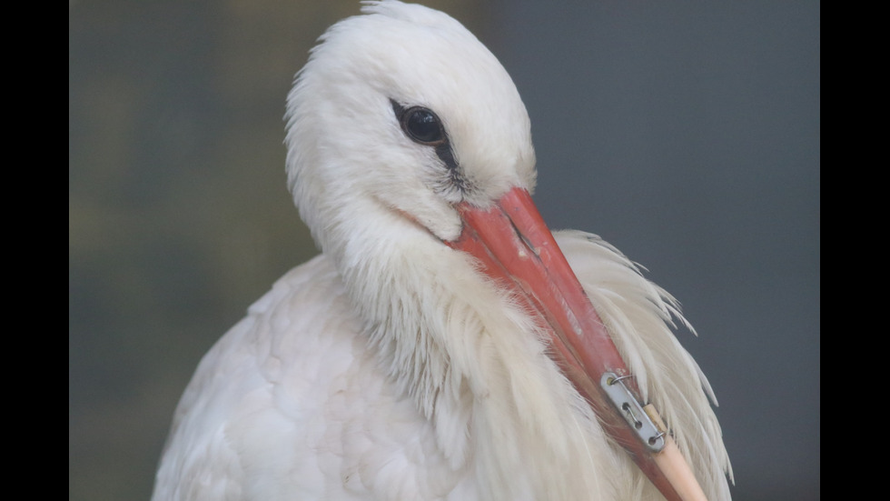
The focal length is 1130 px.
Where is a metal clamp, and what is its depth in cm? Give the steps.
Location: (632, 411)
Edges: (604, 373), (660, 451)
Apparent size = √((660 − 604)² + (451 − 373)²) = 96 px
Actual size ≈ 3.6 cm
Depth = focal length × actual size / apparent size = 1130 × 3.6 / 96 = 42.4 cm
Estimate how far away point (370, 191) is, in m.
0.461
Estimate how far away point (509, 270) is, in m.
0.445
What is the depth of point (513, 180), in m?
0.448
